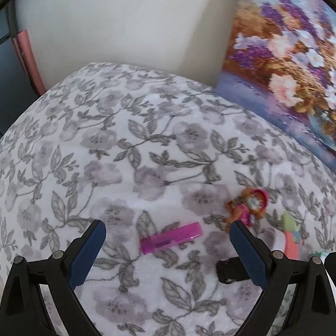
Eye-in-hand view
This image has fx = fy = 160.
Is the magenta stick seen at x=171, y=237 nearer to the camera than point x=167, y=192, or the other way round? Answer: the magenta stick seen at x=171, y=237
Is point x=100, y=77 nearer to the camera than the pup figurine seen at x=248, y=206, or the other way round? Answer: the pup figurine seen at x=248, y=206
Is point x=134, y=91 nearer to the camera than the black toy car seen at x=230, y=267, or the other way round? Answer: the black toy car seen at x=230, y=267
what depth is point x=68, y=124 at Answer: 29.3 cm
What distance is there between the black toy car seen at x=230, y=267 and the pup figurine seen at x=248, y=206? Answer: 8.4 cm
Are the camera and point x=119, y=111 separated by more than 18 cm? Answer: yes
